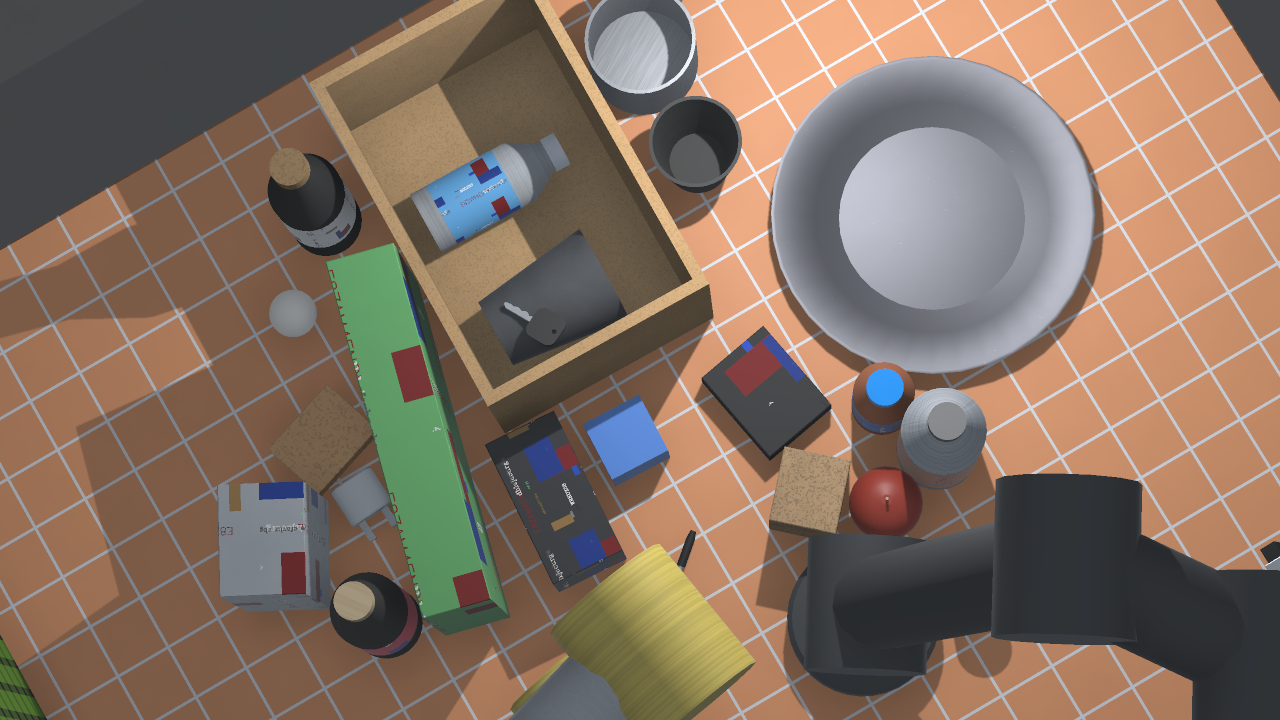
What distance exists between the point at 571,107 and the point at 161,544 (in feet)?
1.653

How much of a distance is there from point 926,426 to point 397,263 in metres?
0.436

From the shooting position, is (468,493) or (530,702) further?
(468,493)

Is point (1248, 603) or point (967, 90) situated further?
point (967, 90)

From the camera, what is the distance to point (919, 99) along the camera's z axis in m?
2.958

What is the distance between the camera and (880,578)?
2.589 meters

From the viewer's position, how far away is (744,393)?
291.0cm

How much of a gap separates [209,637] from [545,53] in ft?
1.861

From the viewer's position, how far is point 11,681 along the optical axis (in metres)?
2.864

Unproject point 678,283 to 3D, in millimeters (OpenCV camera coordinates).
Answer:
(32, -64, 2952)

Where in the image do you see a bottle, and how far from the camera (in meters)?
(941, 438), 2.742 meters

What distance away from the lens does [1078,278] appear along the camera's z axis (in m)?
2.918

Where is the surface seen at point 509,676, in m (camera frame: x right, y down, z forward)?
(-0.108, 0.262, 2.913)

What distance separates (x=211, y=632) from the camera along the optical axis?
115.31 inches

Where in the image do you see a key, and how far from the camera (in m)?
[541, 324], 2.868 m

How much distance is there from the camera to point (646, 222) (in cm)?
296.1

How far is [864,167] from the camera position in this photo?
2.959 m

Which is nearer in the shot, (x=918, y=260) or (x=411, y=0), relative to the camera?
(x=918, y=260)

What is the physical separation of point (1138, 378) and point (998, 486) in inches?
26.00
